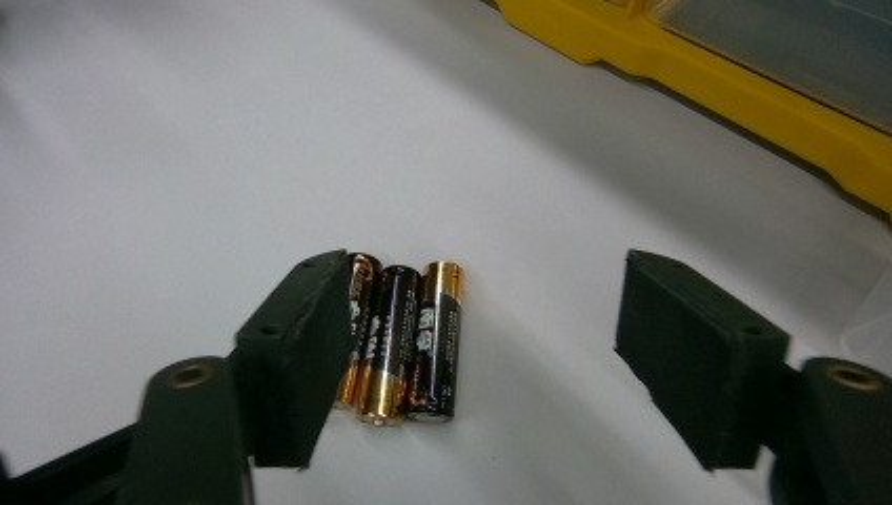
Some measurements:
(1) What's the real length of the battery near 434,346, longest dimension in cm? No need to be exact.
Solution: 5cm
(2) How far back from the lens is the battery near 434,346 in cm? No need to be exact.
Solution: 14cm
